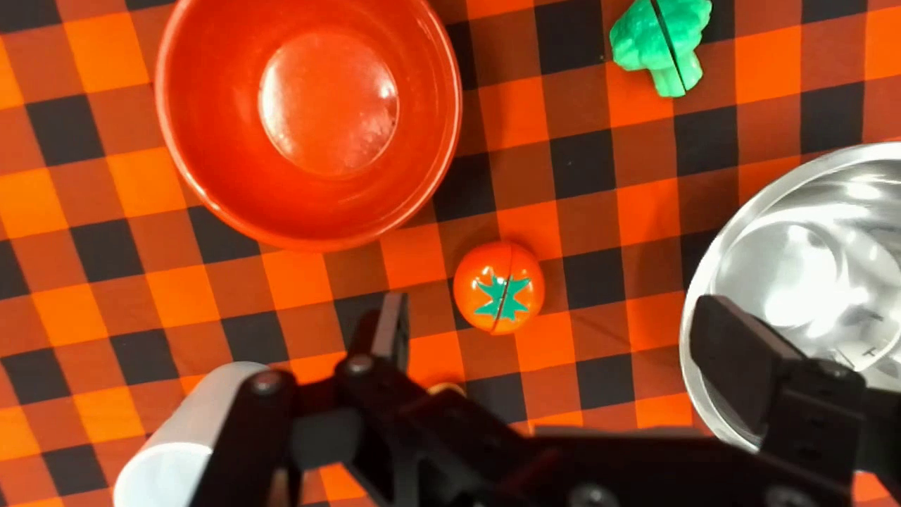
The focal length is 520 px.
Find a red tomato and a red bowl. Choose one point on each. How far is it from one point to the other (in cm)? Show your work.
Red tomato: pixel (500, 289), depth ≈ 31.5 cm
Red bowl: pixel (327, 105), depth ≈ 32.7 cm
Offset in the image plane ≈ 15.8 cm
Depth offset = 32.7 - 31.5 = 1.2 cm
Distance = sqrt(offset in the image plane^2 + depth offset^2) = sqrt(15.8^2 + 1.2^2) = 15.8 cm
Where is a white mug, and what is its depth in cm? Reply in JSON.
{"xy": [191, 419], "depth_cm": 30.6}
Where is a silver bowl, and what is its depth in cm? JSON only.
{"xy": [781, 270], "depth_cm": 35.4}
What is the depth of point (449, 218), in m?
0.346
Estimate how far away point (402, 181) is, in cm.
30.9
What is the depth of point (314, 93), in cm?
32.5
